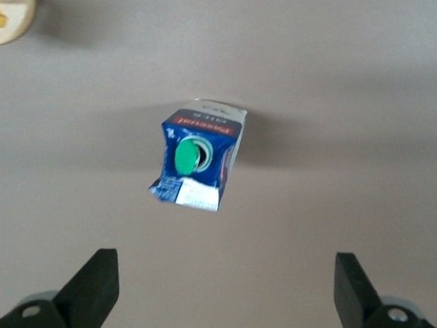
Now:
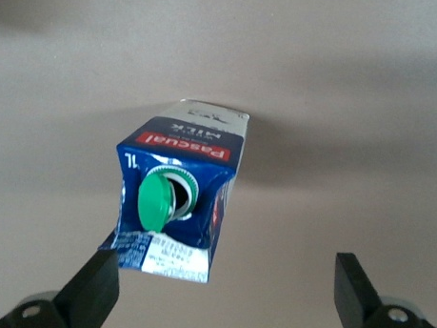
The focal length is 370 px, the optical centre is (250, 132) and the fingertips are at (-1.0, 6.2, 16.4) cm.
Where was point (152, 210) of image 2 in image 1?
[185, 162]
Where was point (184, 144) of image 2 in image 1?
[203, 124]
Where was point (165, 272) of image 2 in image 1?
[190, 204]
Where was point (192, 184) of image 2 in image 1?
[209, 148]
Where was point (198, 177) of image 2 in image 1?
[213, 144]
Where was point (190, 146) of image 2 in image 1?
[207, 125]
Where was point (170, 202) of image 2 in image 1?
[197, 157]
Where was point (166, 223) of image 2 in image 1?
[192, 171]
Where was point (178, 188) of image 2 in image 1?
[201, 149]
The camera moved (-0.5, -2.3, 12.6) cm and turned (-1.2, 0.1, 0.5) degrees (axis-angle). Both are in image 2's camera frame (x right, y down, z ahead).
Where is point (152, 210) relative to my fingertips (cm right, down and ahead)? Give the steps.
In image 1: (185, 162)
Lens distortion: small
Without the rotation = (185, 162) rotated by (1.2, -0.1, -0.5) degrees = (185, 155)
Disparity in y = 155 − 210 = -55 px
Pixels from centre = 155 − 132 = 23 px
Depth = (focal length × move down − pixels from centre × move ahead) ÷ disparity = (370 × (-2.3) − 23 × 12.6) ÷ (-55) = (-851 − 289.8) ÷ (-55) = -1140.8 ÷ (-55) = 20.7 cm
Right of the camera = (x − centre x) × depth ÷ focal length = (152 − 250) × 20.7 ÷ 370 = -5.5 cm
Down from the camera = (y − centre y) × depth ÷ focal length = (210 − 132) × 20.7 ÷ 370 = 4.4 cm
Offset = (right, down, depth) − fingertips = (-5.5, 4.4, 20.7) − (-1.0, 6.2, 16.4) = (-4.5, -1.8, 4.3) cm
Between the fingers? no
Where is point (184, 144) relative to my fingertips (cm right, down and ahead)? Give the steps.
In image 1: (203, 124)
Lens distortion: small
Without the rotation = (203, 124) rotated by (1.2, -0.1, -0.5) degrees = (202, 117)
Disparity in y = 117 − 144 = -27 px
Pixels from centre = 117 − 132 = -15 px
Depth = (focal length × move down − pixels from centre × move ahead) ÷ disparity = (370 × (-2.3) − (-15) × 12.6) ÷ (-27) = (-851 − (-189)) ÷ (-27) = -662 ÷ (-27) = 24.5 cm
Right of the camera = (x − centre x) × depth ÷ focal length = (184 − 250) × 24.5 ÷ 370 = -4.4 cm
Down from the camera = (y − centre y) × depth ÷ focal length = (144 − 132) × 24.5 ÷ 370 = 0.8 cm
Offset = (right, down, depth) − fingertips = (-4.4, 0.8, 24.5) − (-1.0, 6.2, 16.4) = (-3.4, -5.4, 8.1) cm
Between the fingers? no
